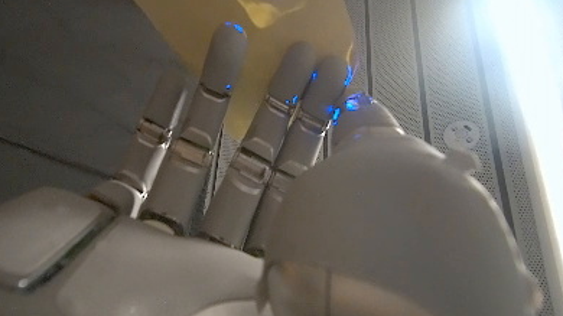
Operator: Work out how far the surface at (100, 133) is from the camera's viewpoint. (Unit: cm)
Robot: About 49.7 cm.
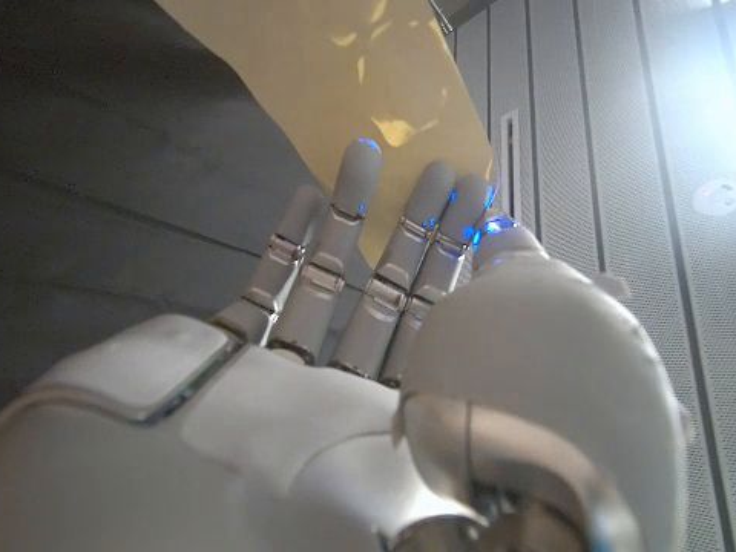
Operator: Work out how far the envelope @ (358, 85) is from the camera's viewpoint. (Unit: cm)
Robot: About 12.2 cm.
